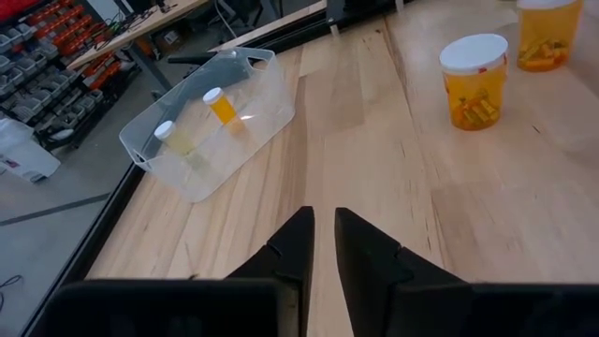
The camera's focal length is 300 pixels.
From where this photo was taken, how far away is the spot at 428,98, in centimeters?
approximately 32 cm
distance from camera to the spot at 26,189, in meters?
approximately 3.25 m
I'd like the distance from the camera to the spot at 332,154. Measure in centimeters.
approximately 32 cm
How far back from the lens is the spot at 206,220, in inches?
approximately 13 in
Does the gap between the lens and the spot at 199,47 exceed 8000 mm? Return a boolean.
false
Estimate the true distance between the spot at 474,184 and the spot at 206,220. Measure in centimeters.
approximately 26 cm
